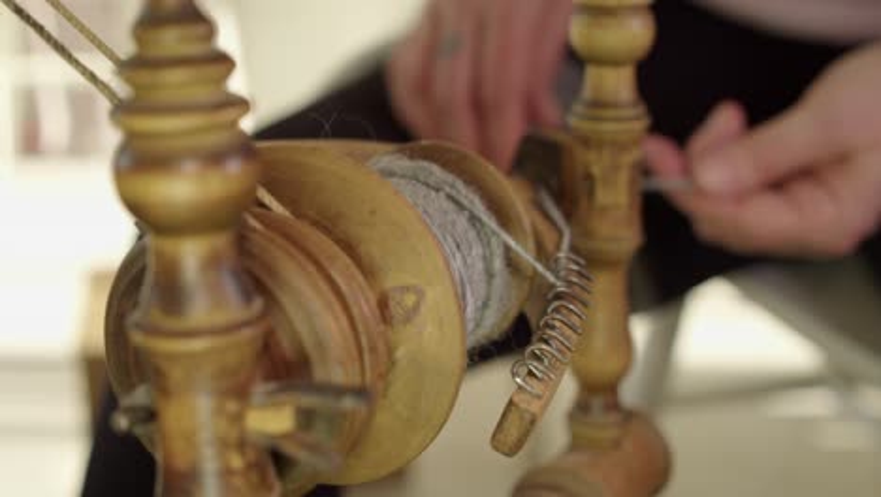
The real-world distance between the wool fiber on bobbin located at [456, 238] and the metal spring located at [556, 326] is approximately 0.05 m.
Relative to the camera, the wool fiber on bobbin located at [456, 238] sits at a depth of 0.68 m.
Of the two, the spot at [738, 196] and the metal spring located at [556, 326], the one nearest the camera is the metal spring located at [556, 326].
Between the spot at [179, 326] and the spot at [816, 102], the one that comes first in depth is the spot at [179, 326].
